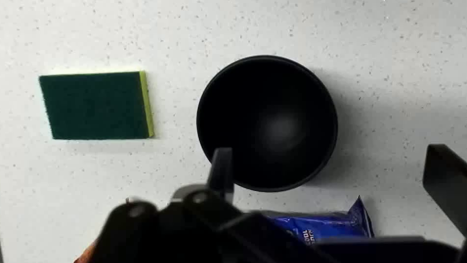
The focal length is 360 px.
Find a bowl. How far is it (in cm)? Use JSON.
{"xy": [269, 119], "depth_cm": 36.5}
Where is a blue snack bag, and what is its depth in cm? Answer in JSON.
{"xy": [322, 226], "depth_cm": 35.6}
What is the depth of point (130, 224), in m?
0.100
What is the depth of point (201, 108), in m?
0.309
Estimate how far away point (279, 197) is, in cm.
39.1
